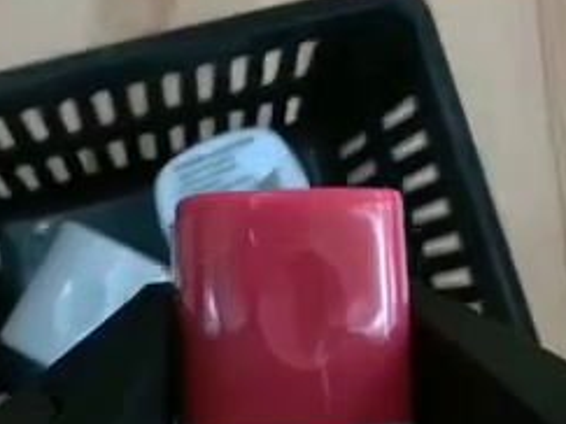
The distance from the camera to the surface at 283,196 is 9.0 cm.
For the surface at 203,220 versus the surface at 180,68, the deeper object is the surface at 180,68.
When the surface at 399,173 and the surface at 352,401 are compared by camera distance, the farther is the surface at 399,173.
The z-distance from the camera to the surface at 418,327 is 9.3 cm.
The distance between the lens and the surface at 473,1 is 20.5 cm.
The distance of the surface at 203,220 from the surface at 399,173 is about 7.6 cm.
